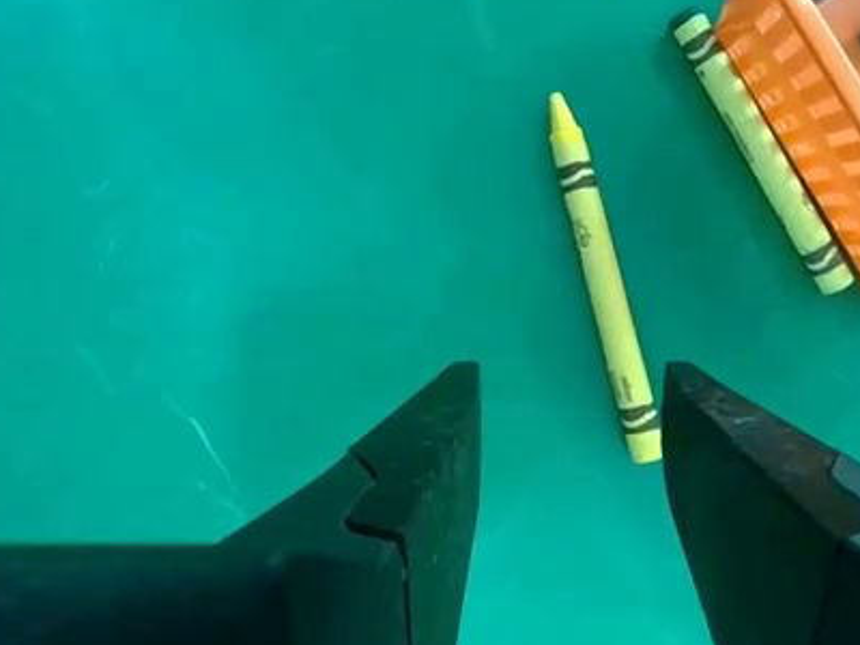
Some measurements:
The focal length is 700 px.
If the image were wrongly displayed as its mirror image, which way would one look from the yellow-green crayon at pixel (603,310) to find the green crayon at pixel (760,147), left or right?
left

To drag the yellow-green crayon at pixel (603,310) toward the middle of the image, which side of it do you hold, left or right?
left

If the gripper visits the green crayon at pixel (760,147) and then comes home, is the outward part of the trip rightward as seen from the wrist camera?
yes

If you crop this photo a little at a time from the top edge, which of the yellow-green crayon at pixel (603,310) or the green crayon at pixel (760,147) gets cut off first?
the green crayon

